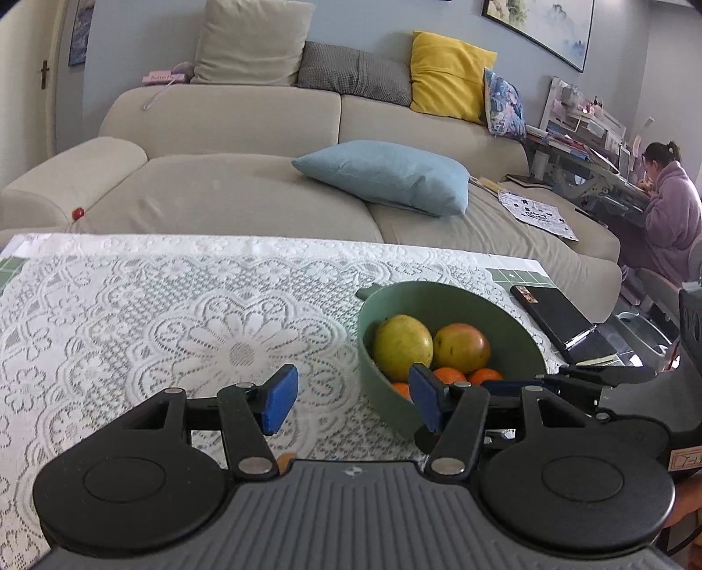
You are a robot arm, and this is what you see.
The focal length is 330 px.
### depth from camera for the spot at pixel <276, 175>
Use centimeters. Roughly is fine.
around 81 cm

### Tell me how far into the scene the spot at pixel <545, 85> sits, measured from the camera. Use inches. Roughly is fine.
around 52 in

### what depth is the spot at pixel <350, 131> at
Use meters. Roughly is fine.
around 1.17 m

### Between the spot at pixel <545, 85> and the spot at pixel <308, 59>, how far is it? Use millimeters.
around 1306 mm

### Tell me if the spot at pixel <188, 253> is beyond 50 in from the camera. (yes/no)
no

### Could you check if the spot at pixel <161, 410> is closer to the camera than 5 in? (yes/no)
yes

